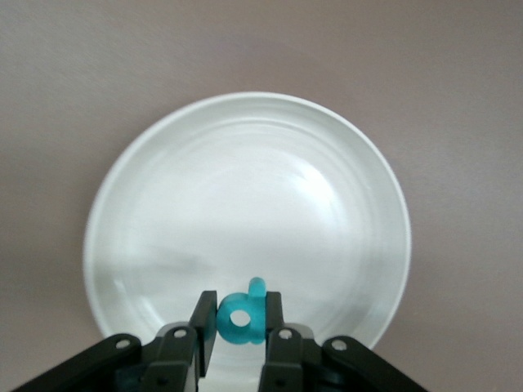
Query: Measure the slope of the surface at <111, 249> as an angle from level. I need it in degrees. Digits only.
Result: 31
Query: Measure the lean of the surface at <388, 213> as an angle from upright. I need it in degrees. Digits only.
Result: 58
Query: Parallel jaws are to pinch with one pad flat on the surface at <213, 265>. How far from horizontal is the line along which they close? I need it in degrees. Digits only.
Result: 89
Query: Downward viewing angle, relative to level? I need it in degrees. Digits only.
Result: 79
